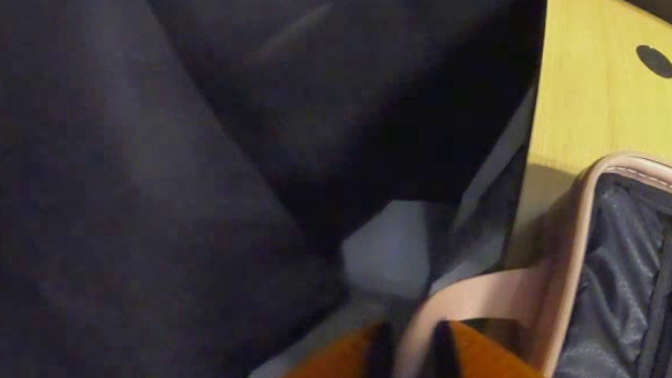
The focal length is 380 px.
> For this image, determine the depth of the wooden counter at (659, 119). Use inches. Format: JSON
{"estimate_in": 9.9}
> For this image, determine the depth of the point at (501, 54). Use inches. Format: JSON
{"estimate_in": 20.1}
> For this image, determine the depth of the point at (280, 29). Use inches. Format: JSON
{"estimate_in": 13.6}
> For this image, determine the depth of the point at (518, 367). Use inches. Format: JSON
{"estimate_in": 3.5}
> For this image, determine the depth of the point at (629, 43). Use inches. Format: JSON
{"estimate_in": 11.5}
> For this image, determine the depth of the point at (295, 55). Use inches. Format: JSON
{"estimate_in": 15.0}
